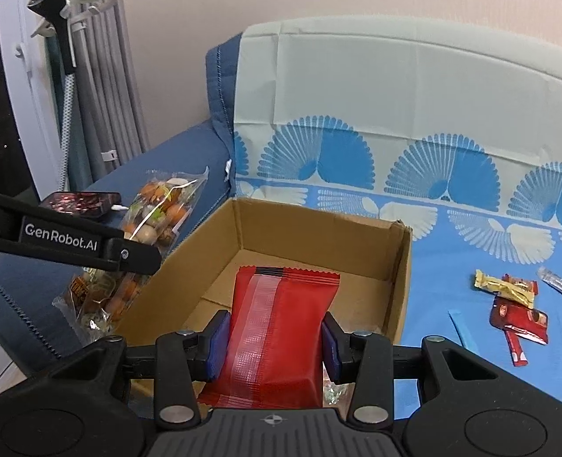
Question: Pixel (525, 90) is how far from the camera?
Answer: 516 millimeters.

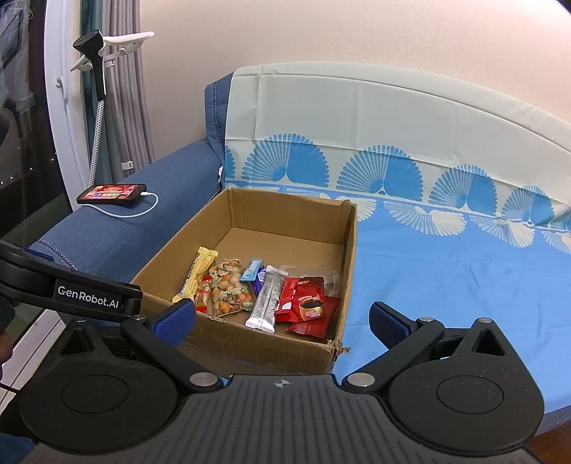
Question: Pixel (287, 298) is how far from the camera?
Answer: 392 millimeters.

